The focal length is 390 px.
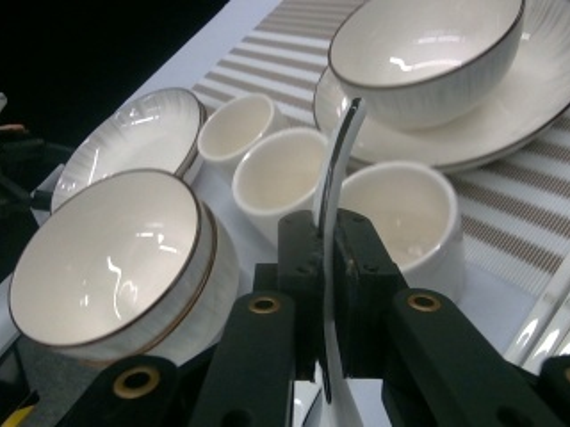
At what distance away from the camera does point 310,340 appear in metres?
0.08

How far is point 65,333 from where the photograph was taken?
21.0 cm

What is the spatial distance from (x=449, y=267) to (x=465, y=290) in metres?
0.05

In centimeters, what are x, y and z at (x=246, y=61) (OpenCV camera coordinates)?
(-4.5, -17.8, 45.1)

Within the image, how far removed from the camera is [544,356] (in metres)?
0.17

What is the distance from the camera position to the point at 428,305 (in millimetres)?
76

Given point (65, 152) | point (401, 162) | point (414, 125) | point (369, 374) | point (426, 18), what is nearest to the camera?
point (369, 374)

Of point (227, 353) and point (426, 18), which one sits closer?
point (227, 353)

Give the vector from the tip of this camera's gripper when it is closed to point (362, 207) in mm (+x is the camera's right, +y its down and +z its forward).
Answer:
(32, -10, 92)

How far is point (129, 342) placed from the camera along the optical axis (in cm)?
18.8

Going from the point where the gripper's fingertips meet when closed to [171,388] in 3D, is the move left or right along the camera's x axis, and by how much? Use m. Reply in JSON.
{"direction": "left", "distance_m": 0.026}

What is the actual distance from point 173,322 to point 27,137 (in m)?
0.39

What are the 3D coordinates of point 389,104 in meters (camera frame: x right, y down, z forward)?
(0.060, -0.063, 0.223)

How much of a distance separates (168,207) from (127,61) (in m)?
0.59

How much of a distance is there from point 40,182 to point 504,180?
1.692 ft

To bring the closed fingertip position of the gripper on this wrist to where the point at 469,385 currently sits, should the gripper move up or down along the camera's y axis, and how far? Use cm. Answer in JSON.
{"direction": "down", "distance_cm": 1.7}

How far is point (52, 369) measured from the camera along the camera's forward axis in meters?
1.21

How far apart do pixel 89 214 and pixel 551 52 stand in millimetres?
321

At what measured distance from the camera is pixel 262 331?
6.5cm

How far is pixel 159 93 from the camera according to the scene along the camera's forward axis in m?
0.41

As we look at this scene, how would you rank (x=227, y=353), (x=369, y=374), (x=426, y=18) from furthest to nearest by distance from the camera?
(x=426, y=18) → (x=369, y=374) → (x=227, y=353)

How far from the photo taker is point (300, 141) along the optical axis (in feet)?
0.77

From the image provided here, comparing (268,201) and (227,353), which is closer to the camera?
(227,353)

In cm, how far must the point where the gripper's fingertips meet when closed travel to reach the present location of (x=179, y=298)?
10.6

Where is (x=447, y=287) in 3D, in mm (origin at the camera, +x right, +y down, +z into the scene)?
(76, 35, 181)

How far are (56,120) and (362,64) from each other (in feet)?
2.24

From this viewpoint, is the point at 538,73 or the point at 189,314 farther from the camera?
the point at 538,73
